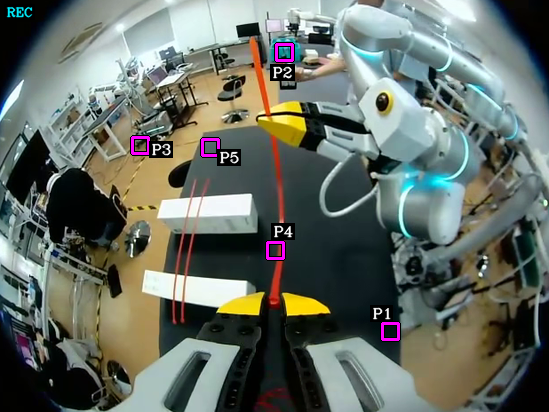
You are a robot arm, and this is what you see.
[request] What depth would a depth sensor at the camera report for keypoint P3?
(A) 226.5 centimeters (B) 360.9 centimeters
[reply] A
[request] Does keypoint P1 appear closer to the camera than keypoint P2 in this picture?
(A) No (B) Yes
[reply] B
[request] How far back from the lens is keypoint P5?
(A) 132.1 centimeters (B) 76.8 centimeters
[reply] B
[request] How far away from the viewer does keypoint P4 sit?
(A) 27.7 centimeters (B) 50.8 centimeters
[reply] B
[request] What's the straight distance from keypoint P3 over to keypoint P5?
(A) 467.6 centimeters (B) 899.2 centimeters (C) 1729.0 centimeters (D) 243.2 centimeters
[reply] D
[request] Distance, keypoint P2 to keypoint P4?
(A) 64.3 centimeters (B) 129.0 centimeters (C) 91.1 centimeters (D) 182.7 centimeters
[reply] D
